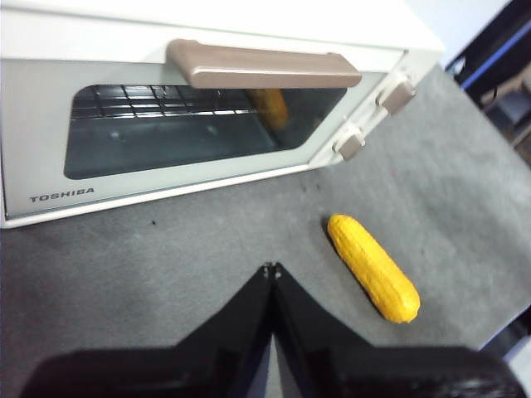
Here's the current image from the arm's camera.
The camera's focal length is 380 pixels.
Roughly how long would you say the corn at (372, 267) is?
(1) 137mm
(2) 98mm
=> 1
How wide is the corn at (372, 267) where the fingers would close on it?
(1) 14mm
(2) 24mm
(3) 44mm
=> 3
What is the distance between the camera and the bar handle at (264, 67)?
(1) 213mm
(2) 341mm
=> 1
